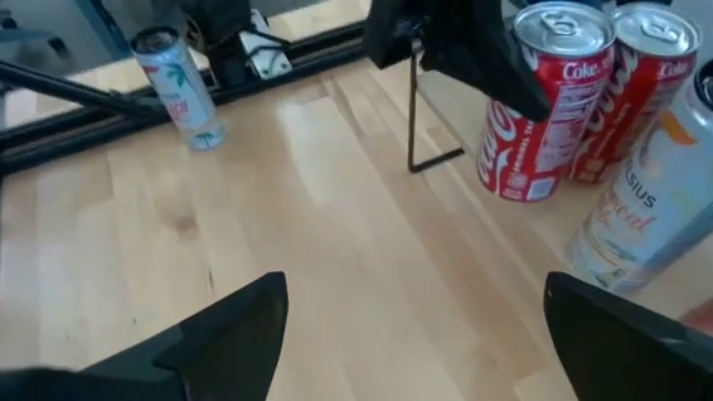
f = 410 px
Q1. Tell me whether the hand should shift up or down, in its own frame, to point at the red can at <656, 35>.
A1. up

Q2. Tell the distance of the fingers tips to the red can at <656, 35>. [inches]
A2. 10 inches

